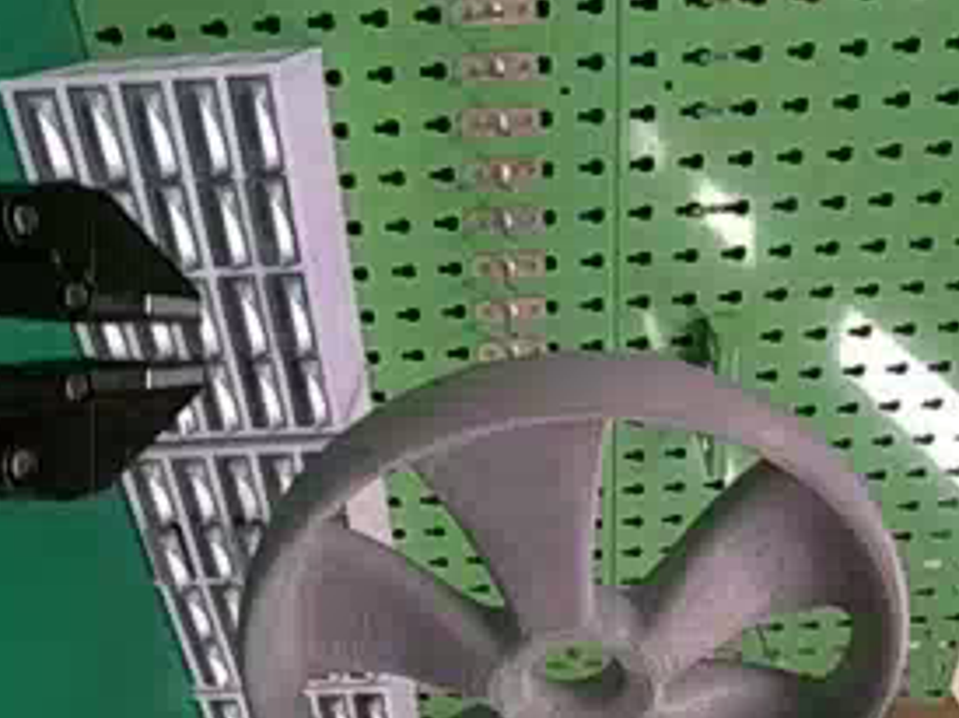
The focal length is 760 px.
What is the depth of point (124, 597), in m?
0.725
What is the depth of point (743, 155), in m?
0.762
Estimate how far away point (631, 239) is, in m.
0.788
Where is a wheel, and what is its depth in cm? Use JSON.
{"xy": [495, 429], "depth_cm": 26.3}
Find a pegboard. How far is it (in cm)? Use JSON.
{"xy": [827, 92], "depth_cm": 72.4}
